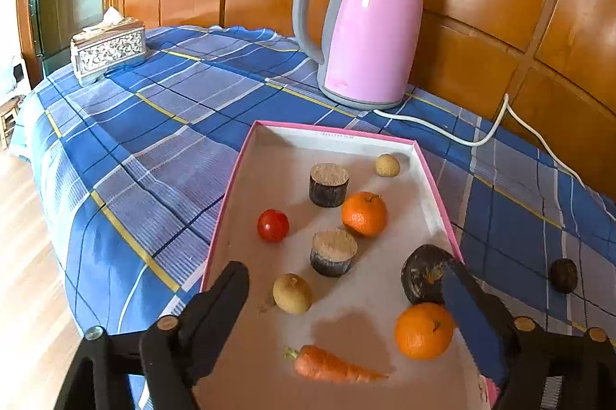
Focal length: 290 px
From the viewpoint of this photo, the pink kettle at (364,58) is 14.1 in away.
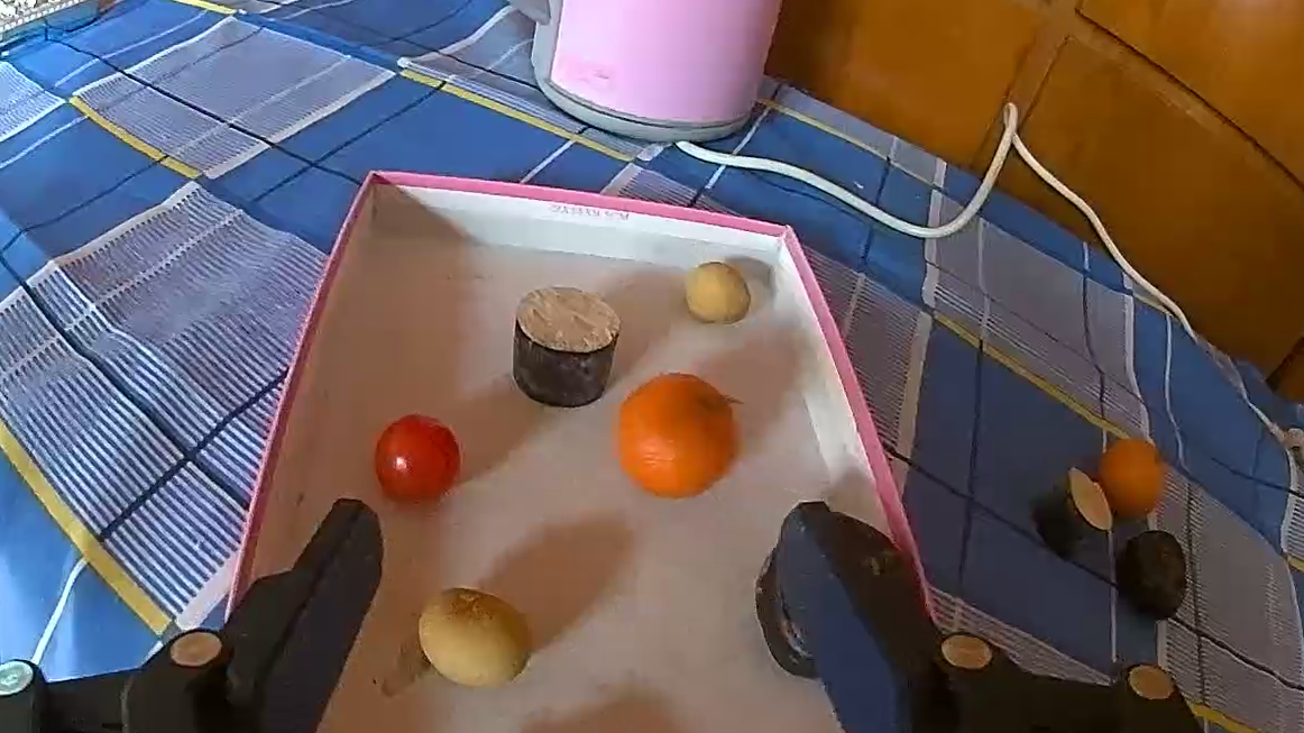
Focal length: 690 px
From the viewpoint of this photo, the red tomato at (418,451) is 7.4 in away.
